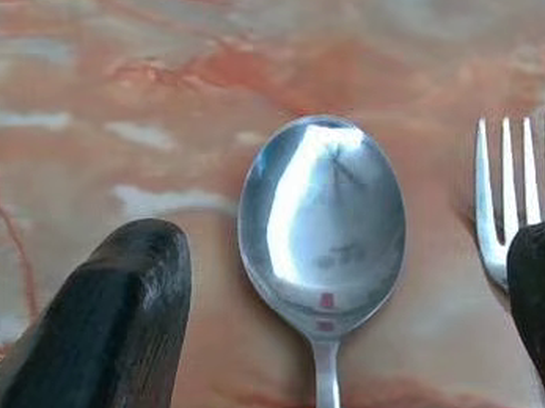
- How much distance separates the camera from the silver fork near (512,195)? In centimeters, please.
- 16.7 cm
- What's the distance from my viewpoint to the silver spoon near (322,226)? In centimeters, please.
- 14.7 cm
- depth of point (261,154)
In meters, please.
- 0.165 m
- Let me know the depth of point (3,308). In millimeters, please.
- 142 mm
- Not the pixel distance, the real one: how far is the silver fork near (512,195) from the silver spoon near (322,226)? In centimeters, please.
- 5.6 cm
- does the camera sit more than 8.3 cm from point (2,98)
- yes
